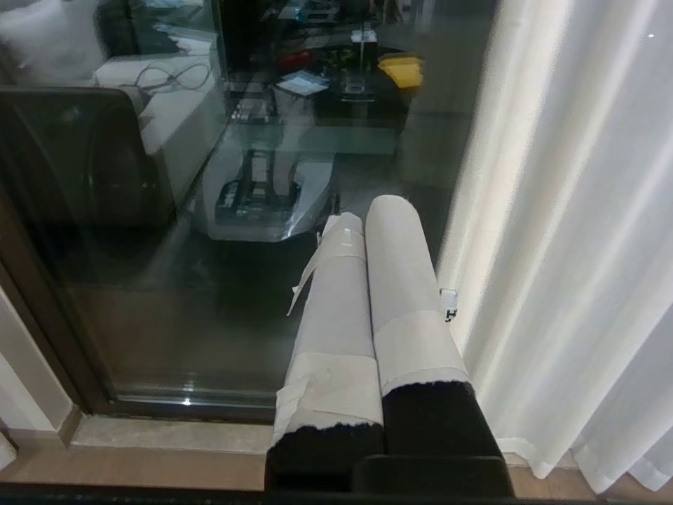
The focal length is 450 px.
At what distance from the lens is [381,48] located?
2.006ft

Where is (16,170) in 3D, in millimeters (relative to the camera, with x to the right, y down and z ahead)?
(-554, -141, 757)

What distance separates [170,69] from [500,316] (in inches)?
25.25

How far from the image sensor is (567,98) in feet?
1.707

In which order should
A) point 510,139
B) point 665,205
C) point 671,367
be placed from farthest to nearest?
point 671,367 > point 665,205 > point 510,139

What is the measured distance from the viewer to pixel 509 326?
29.19 inches

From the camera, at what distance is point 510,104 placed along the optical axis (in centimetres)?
45.2

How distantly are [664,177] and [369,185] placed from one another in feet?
1.358

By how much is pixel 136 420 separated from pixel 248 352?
418mm

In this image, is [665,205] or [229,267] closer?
[665,205]

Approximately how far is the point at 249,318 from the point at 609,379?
2.397ft

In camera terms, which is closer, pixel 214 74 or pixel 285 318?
pixel 214 74

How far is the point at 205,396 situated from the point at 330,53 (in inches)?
36.73

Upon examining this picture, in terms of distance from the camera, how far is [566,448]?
102.0 cm

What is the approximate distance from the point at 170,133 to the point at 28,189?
0.994ft

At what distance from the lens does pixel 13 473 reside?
3.638 ft

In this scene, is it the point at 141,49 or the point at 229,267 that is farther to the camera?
the point at 229,267

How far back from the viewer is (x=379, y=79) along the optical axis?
0.640 meters

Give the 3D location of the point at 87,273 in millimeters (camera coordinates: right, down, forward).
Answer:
(-516, 45, 915)

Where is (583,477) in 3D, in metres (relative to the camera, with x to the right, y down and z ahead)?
(0.659, 0.600, 1.187)

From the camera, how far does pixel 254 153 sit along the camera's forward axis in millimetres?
727

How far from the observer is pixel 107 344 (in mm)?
1059

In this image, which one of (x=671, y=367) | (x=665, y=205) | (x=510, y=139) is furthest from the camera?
(x=671, y=367)
